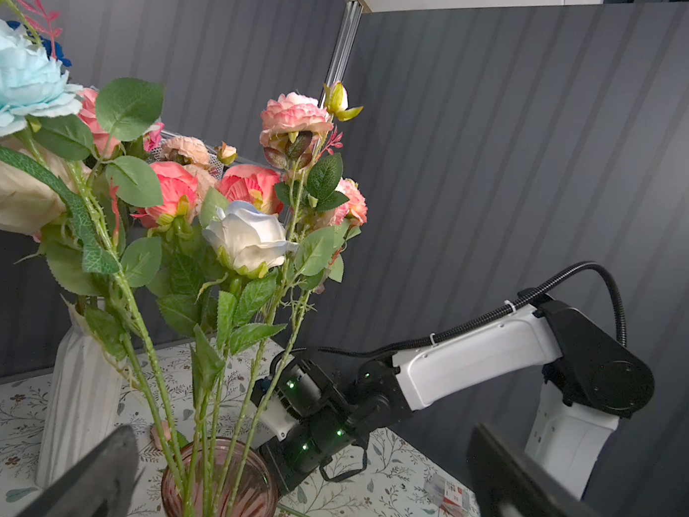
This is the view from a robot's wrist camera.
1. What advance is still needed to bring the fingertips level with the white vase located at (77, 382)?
9.5 inches
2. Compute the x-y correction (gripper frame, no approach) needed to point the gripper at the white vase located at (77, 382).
left by 10.7 inches, down by 9.0 inches
